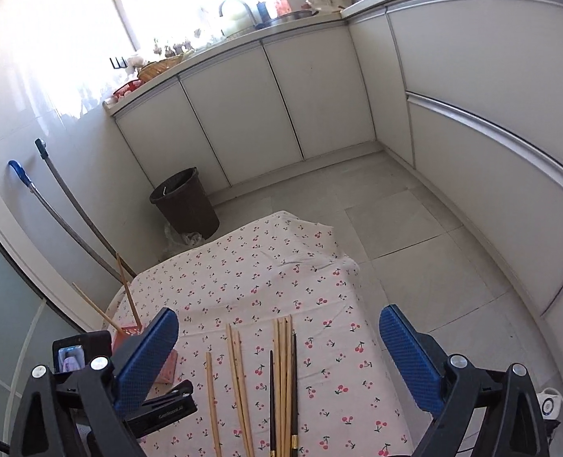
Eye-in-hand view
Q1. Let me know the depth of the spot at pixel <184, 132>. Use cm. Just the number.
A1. 109.6

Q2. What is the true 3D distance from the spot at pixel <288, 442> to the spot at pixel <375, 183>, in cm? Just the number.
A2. 104.5

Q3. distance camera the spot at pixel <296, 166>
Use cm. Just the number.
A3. 128.1

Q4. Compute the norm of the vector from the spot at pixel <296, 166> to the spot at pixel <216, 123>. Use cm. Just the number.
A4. 46.4

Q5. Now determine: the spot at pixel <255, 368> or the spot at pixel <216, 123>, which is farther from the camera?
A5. spot at pixel <216, 123>

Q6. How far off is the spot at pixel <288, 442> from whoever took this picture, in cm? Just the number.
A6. 22.9

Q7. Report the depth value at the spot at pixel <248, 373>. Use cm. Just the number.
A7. 33.5

